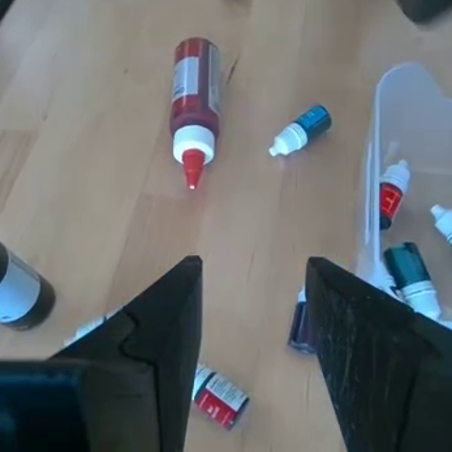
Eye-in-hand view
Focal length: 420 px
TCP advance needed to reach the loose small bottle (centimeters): 19.4
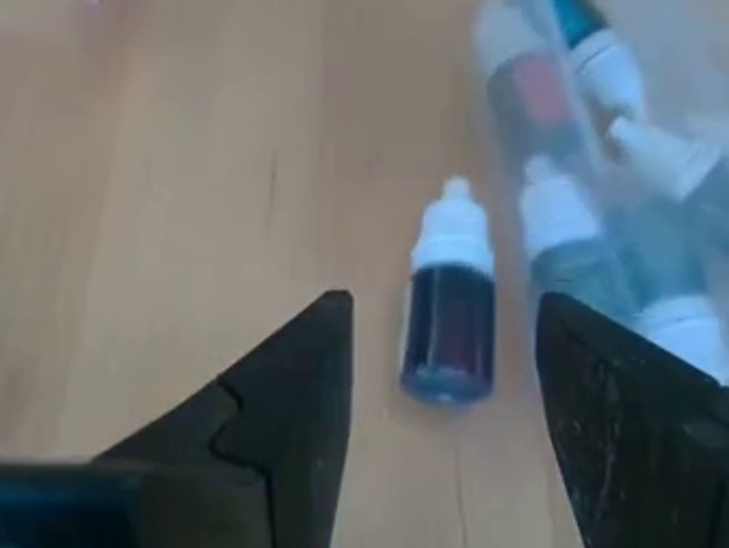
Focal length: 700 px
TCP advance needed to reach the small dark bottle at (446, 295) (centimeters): 3.0
